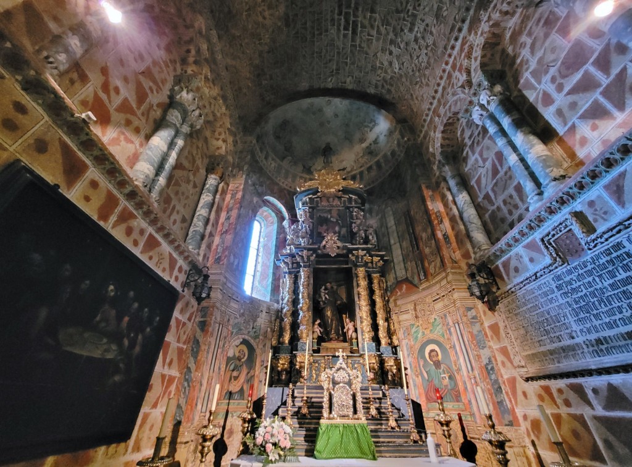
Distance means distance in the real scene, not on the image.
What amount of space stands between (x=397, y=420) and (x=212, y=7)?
1243 centimetres

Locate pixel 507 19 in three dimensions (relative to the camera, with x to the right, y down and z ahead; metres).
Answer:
(4.61, -5.15, 6.41)

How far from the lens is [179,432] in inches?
215

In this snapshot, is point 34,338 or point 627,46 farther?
point 627,46

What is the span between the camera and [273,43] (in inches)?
418

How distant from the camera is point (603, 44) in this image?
14.8 ft

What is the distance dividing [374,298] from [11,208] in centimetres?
758

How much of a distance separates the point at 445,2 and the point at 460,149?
14.2 ft

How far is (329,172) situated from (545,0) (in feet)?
25.6

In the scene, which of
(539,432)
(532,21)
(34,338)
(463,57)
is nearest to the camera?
(34,338)

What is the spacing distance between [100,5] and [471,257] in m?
9.39

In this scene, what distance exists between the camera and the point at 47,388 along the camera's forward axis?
2.91 m

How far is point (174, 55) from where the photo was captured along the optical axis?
7133mm

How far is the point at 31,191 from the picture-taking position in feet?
9.59

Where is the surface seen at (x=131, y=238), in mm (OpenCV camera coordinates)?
(-3173, 90, 4586)

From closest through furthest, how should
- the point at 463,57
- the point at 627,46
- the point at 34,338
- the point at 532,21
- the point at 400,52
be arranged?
the point at 34,338 < the point at 627,46 < the point at 532,21 < the point at 463,57 < the point at 400,52

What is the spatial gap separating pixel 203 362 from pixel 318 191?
732cm

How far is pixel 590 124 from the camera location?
4.71 m

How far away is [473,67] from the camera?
23.9 ft

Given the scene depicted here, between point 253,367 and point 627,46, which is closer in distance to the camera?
point 627,46

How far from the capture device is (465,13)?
7.39 metres

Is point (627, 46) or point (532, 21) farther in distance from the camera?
point (532, 21)

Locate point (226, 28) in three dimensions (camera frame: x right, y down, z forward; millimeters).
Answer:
(-3146, -7189, 9328)
